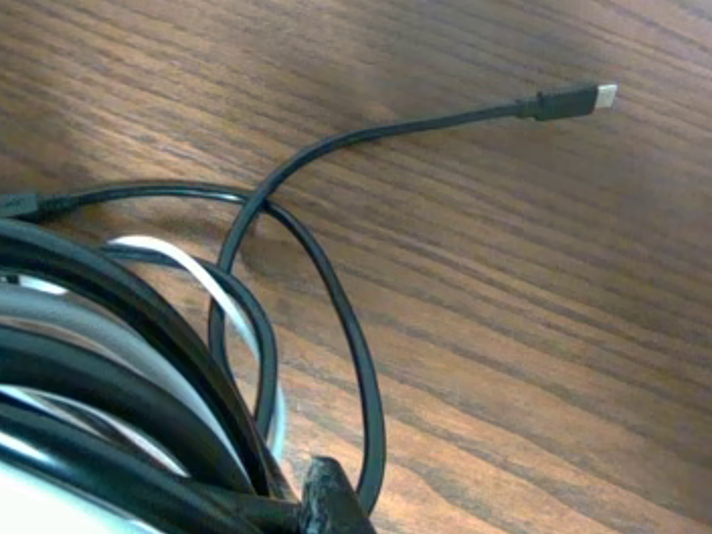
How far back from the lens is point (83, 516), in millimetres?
61mm

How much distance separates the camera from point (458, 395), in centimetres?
22.0cm

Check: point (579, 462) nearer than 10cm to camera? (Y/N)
N

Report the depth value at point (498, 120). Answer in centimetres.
23.7cm

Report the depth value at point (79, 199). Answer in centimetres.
20.1cm

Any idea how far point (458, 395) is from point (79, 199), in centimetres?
13.8cm

